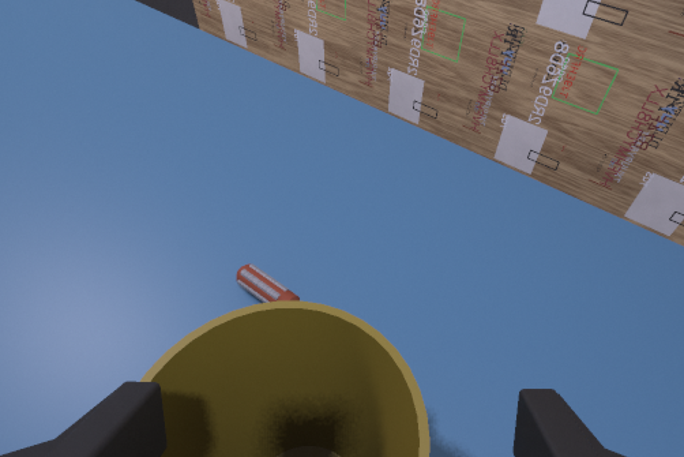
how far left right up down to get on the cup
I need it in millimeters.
You'd go 41 mm left and 81 mm down.

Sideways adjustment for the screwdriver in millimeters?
My estimate is 65 mm left.

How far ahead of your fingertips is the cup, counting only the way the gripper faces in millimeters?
It's 88 mm.

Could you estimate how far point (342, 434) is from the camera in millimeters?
It's about 203 mm away.

